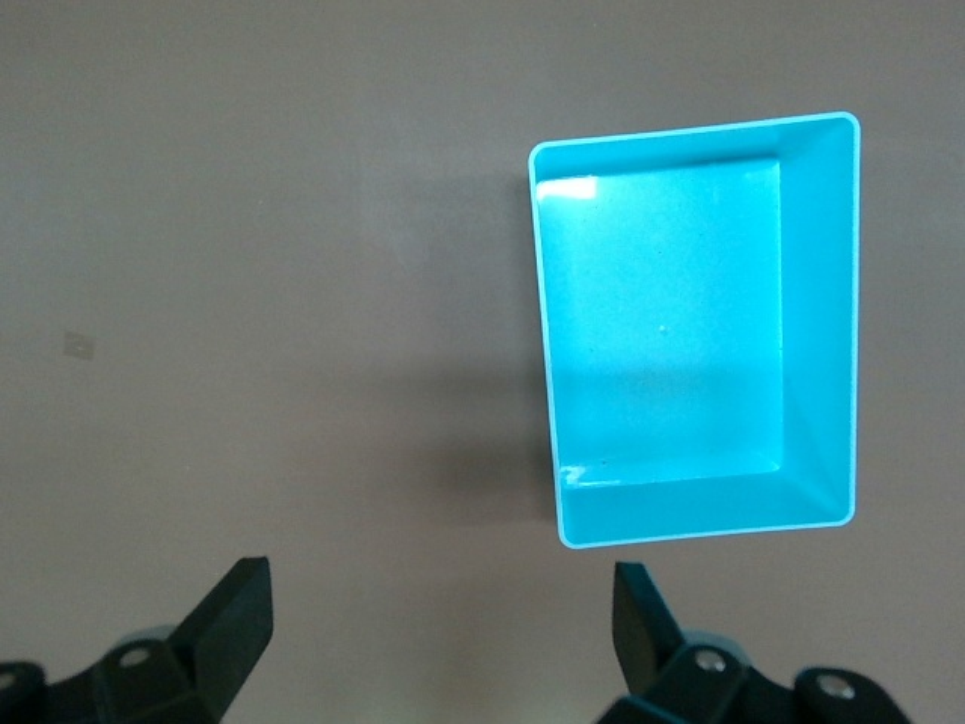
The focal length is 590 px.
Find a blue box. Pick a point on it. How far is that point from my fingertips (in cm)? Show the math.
Where the fingertips would meet: pixel (447, 576), depth ≈ 16.4 cm
Blue box: pixel (698, 248), depth ≈ 53.6 cm
Forward = object depth - fingertip depth = 53.6 - 16.4 = 37.2 cm
Right of the fingertips ≈ 20.7 cm
Down from the fingertips ≈ -16.7 cm
Straight-line distance = sqrt(forward^2 + right^2 + down^2) = sqrt(37.2^2 + 20.7^2 + (-16.7)^2) = 45.7 cm
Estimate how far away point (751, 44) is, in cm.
50.8
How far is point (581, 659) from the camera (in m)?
0.603
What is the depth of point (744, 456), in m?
0.564
